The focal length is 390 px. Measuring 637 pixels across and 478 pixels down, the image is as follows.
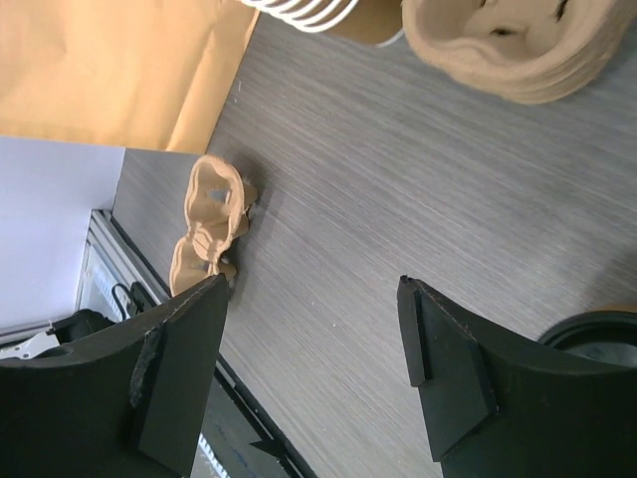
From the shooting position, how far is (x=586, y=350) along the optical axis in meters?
0.18

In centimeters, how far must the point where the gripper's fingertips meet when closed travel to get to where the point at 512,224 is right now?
21.0

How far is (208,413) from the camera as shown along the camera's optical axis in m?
0.57

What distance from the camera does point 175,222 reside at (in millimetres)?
592

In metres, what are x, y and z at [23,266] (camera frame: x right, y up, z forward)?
(-0.575, -0.054, 0.748)

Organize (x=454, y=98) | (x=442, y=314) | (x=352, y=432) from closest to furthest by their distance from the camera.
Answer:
(x=442, y=314), (x=454, y=98), (x=352, y=432)

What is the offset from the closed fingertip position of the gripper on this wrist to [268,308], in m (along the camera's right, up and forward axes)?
(-0.060, -0.067, 0.326)

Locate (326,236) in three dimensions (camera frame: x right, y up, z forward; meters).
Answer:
(0.007, 0.002, 0.408)

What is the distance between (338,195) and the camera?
39.4 centimetres

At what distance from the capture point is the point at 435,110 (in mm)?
324

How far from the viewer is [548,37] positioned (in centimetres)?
21.6

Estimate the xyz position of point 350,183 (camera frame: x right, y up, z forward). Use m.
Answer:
(0.030, 0.054, 0.384)

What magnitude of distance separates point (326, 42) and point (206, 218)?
254 millimetres

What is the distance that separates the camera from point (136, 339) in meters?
0.08

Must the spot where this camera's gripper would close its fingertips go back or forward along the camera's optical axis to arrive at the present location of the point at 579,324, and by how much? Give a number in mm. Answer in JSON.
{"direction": "forward", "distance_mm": 45}

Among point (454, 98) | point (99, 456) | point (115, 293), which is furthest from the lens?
point (115, 293)

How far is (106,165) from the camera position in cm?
74.3

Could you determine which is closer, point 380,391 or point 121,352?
point 121,352

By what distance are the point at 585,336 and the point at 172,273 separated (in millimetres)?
472

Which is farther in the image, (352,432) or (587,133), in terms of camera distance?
(352,432)

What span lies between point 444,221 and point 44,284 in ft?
2.73

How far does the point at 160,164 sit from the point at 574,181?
1.797 ft

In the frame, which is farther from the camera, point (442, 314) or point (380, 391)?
point (380, 391)

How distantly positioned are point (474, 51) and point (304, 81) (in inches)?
9.41

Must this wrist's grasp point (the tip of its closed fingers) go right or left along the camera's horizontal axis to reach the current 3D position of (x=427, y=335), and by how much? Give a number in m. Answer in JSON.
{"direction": "right", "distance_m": 0.035}

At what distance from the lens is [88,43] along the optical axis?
351 mm

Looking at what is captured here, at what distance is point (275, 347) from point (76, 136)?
0.32 meters
